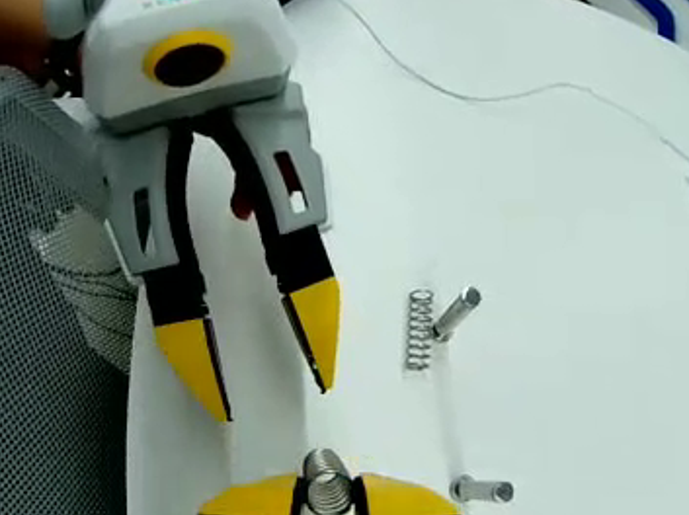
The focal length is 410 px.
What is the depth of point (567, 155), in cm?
34.7
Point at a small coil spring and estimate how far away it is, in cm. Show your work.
Location: (422, 297)
Edges: (417, 370), (421, 290)
Apparent size = √((421 − 417)² + (370 − 290)²) = 80 px
Real size ≈ 5.3 cm
Depth = focal length × real size ÷ apparent size = 410 × 5.3 ÷ 80 = 27.2 cm
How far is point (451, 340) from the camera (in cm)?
26.1
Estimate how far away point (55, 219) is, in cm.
22.4
